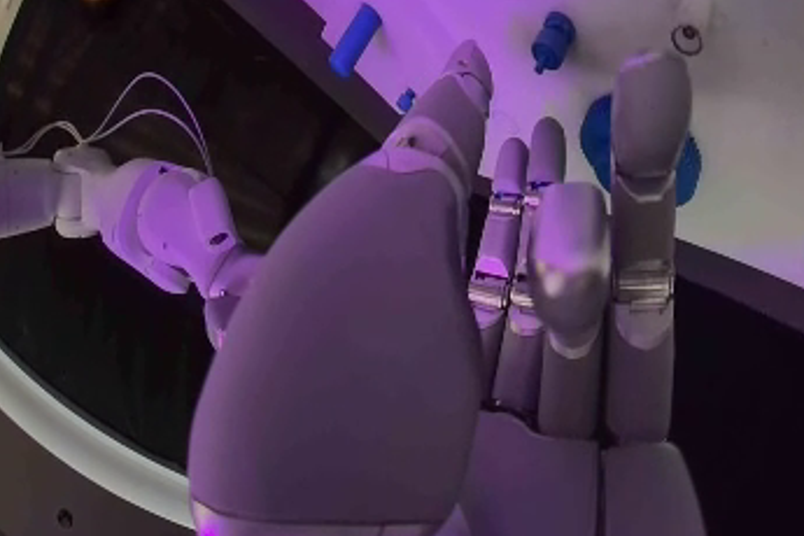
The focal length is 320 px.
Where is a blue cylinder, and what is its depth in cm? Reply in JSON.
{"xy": [364, 24], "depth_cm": 17.8}
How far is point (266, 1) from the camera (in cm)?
38.3
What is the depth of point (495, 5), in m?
0.134
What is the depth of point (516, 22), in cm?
13.4
